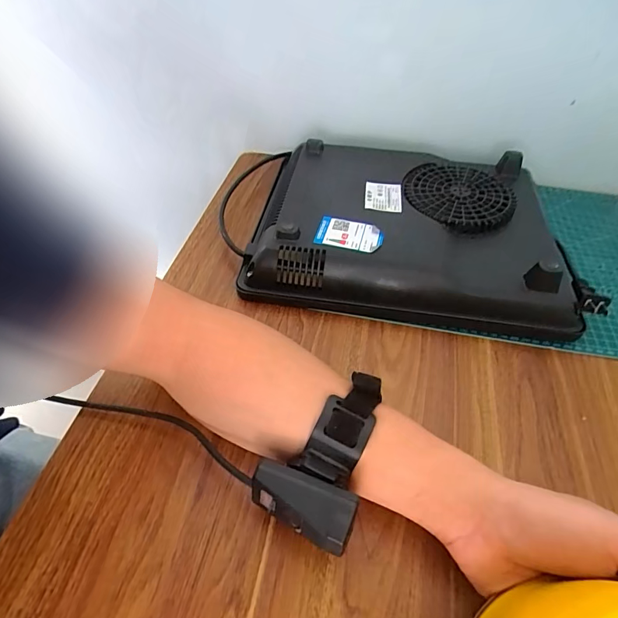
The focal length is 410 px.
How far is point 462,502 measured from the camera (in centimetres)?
25.1

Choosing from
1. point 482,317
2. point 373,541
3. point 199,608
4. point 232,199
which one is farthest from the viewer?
point 232,199

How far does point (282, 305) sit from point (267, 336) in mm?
117

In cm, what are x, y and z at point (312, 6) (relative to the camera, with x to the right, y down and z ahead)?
(0.3, -25.8, 35.4)

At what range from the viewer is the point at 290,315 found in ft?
1.372

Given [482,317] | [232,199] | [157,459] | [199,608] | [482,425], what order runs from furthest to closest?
[232,199], [482,317], [482,425], [157,459], [199,608]

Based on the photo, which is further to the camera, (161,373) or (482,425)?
(482,425)

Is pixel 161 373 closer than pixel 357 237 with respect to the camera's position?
Yes

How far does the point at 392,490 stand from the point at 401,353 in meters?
0.151

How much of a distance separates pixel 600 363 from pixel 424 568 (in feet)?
0.872

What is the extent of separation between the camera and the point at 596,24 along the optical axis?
0.389m

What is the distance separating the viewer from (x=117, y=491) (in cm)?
30.2

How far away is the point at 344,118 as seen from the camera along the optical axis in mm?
647

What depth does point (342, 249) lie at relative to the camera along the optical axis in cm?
41.2

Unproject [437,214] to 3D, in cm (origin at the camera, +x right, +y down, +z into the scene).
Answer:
(14.1, -10.4, 45.4)

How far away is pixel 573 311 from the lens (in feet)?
1.285

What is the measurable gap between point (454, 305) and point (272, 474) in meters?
0.241

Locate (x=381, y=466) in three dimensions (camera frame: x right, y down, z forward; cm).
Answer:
(4.7, 10.2, 26.9)

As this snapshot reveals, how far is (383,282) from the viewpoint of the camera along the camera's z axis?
0.421 metres

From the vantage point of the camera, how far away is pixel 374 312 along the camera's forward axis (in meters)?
0.417

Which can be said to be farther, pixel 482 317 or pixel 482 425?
pixel 482 317

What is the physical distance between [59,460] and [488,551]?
1.005ft

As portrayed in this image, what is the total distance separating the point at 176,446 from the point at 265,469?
94 mm
